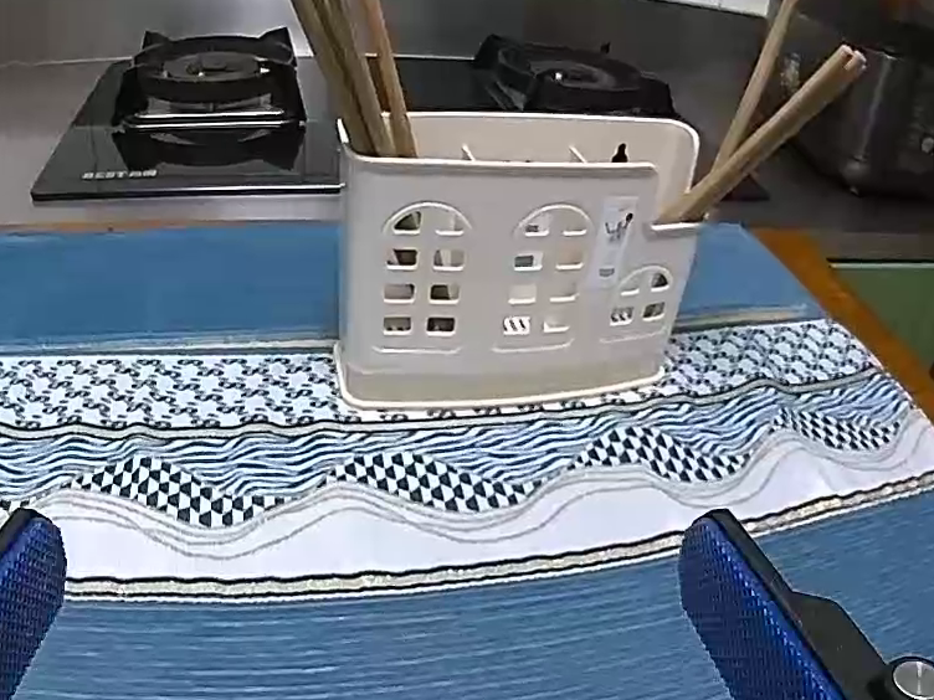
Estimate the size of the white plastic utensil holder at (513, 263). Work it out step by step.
True size ≈ 15.5 cm
Edge pixels: (515, 402), (519, 114)
Apparent size = √((519 − 515)² + (402 − 114)²) = 288 px
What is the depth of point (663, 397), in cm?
41.8
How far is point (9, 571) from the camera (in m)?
0.09
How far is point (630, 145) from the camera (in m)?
0.40
